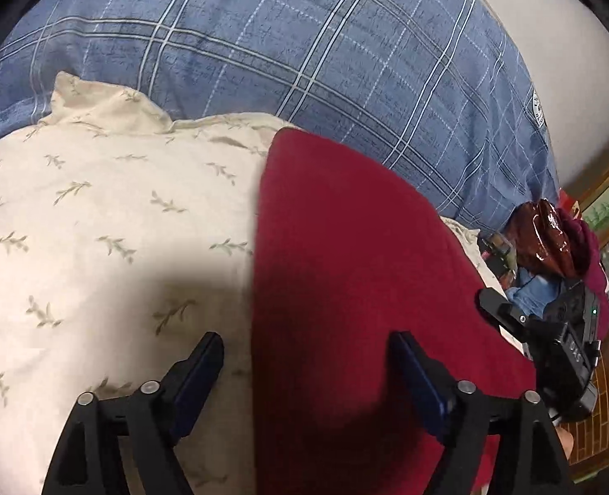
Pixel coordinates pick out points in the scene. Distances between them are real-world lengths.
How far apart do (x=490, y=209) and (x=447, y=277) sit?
39.5 cm

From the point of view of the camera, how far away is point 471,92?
0.260 m

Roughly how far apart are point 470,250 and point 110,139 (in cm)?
57.3

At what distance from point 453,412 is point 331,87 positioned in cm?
27.0

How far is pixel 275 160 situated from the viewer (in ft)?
0.583

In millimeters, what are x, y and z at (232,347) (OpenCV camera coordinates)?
(-31, 43, 103)

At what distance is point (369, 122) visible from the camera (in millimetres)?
257

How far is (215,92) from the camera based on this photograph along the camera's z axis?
192 millimetres

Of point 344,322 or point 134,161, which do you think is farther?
point 134,161

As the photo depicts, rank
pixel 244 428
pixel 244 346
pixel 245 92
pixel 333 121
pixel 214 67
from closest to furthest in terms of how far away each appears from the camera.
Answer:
pixel 244 428
pixel 244 346
pixel 214 67
pixel 245 92
pixel 333 121

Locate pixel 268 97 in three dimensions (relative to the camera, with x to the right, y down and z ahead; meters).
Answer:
(-0.033, -0.142, 0.211)

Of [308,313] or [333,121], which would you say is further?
[333,121]

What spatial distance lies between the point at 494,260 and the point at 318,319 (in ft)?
2.043

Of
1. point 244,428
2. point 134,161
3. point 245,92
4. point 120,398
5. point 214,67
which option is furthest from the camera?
point 245,92

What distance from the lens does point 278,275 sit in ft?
0.403

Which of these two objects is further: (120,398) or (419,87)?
(419,87)

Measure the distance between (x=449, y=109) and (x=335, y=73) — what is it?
174mm

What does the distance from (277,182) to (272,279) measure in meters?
0.070

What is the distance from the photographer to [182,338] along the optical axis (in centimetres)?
9.6

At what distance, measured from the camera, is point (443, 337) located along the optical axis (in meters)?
0.127

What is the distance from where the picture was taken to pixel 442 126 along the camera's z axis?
0.285 m

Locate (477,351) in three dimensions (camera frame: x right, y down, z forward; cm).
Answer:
(11.2, 6.4, 12.7)

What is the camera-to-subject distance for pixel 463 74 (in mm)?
242
